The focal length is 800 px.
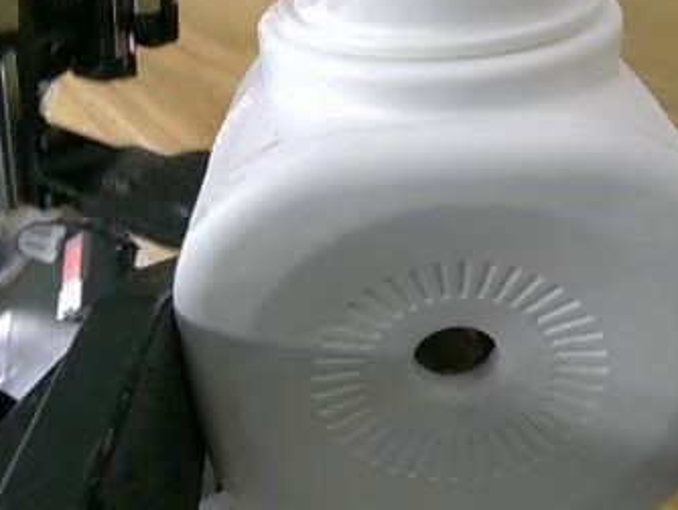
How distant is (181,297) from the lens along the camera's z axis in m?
0.08

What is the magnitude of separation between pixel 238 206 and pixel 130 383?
0.70 inches

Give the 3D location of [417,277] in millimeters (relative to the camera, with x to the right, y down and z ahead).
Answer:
(7, 2, 75)

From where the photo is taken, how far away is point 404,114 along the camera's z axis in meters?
0.07

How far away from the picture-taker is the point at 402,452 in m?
0.09

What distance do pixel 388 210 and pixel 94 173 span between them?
0.10 m

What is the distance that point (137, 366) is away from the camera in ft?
0.24

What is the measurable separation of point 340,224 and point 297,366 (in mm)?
17

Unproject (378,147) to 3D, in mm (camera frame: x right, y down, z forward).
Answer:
(4, -9, 70)

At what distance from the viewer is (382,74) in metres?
0.07

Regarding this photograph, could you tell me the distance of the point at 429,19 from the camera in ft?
0.23

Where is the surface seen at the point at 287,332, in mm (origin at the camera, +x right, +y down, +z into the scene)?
(-5, 7, 78)

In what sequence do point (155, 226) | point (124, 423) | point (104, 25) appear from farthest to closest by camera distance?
point (104, 25) → point (155, 226) → point (124, 423)

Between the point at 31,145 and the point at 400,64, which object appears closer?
the point at 400,64

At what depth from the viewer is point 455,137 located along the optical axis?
69 mm

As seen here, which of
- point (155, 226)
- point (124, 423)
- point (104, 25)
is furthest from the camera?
point (104, 25)

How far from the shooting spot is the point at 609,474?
0.09 metres

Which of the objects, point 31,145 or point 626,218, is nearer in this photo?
point 626,218

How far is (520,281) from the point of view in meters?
0.07

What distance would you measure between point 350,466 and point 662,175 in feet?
0.15

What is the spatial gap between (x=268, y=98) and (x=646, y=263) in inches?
1.59

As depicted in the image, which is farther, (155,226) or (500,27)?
(155,226)
